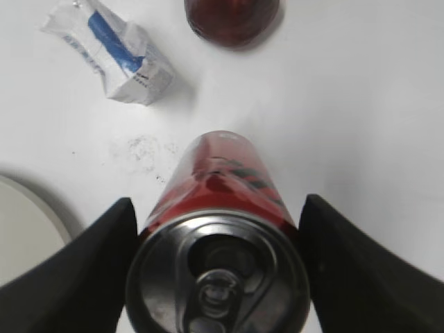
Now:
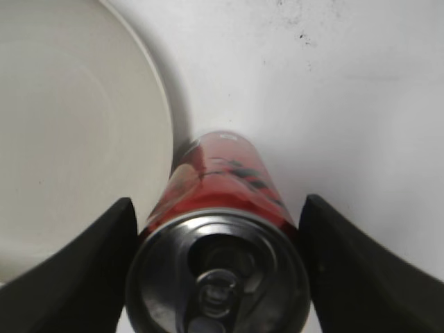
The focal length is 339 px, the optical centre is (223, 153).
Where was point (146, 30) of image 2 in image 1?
[48, 189]
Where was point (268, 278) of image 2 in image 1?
moved
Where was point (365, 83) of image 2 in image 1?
hidden
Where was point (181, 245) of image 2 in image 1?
moved
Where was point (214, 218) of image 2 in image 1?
moved
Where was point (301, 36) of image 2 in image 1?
[157, 178]
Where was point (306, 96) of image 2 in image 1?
hidden
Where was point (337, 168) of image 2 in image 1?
hidden
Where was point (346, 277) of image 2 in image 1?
on the gripper
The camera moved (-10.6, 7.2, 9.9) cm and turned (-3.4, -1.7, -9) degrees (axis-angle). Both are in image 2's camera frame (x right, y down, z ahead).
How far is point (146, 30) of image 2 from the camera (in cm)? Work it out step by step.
In image 1: (48, 189)
Lens distortion: small
Without the rotation = (48, 189) rotated by (3.4, 1.7, 9) degrees = (59, 142)
Parallax in y = 142 - 30 = 112 px
Pixels from centre = 142 - 153 = -11 px
Depth = (focal length · move down - pixels from centre · move ahead) / parallax = (339 · 7.2 - (-11) · 9.9) / 112 = (2440.8 - (-108.9)) / 112 = 2549.7 / 112 = 22.8 cm
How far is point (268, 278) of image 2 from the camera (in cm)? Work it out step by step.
In image 1: it moved, so can't triangulate
Estimated depth ≈ 9.7 cm
